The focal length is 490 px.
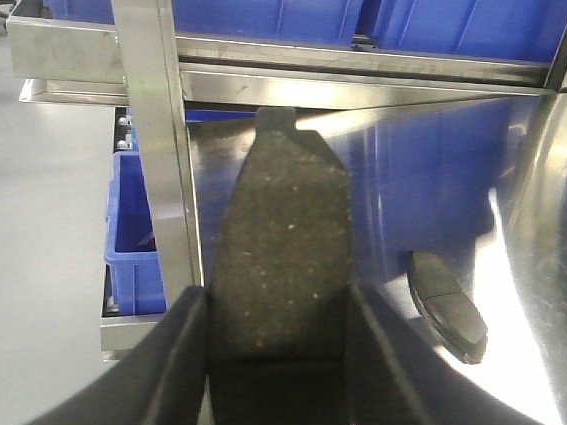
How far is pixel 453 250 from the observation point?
0.46 m

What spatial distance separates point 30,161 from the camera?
1.93 meters

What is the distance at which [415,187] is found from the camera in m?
0.54

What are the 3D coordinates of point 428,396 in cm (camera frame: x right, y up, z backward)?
(2.1, -2.6, -7.2)

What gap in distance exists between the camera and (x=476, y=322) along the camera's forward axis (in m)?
0.38

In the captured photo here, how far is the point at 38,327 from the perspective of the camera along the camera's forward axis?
4.387 feet

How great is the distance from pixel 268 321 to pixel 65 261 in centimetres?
157.2

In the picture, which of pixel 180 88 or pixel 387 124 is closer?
pixel 180 88

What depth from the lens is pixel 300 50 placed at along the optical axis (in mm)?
657

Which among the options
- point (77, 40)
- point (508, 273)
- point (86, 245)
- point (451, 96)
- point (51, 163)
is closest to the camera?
point (508, 273)

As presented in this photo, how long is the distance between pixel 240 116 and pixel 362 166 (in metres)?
0.19

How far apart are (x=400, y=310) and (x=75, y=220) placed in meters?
1.49

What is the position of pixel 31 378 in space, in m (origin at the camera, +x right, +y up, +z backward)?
(-0.612, -0.403, -1.222)

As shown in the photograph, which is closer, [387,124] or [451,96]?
[387,124]

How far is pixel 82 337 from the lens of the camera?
51.93 inches

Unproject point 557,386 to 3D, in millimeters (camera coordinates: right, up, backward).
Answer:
(191, -121, -354)

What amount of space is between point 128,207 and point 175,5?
57.4 cm

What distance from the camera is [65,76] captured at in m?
0.60

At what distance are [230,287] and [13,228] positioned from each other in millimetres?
1759

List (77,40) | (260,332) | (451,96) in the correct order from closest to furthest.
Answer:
1. (260,332)
2. (77,40)
3. (451,96)

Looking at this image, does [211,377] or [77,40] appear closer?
[211,377]

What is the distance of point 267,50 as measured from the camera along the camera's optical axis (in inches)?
25.59
